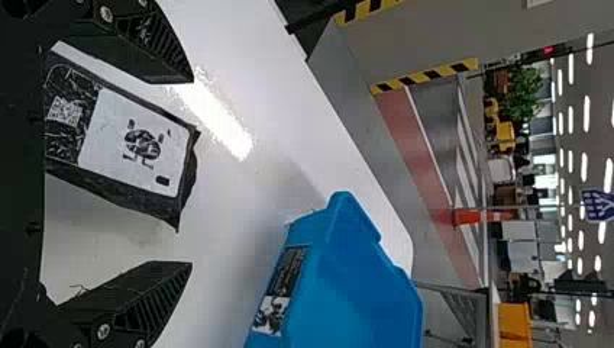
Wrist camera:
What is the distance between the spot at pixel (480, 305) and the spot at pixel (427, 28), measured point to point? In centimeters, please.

179.5 cm.

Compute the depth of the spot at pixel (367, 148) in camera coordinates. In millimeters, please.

2455 mm.

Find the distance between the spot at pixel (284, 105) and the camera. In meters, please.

0.388 m.

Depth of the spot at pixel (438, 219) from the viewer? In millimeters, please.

4042 mm.

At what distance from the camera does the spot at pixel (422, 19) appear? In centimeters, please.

203.8 cm.

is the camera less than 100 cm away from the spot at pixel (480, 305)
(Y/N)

N.

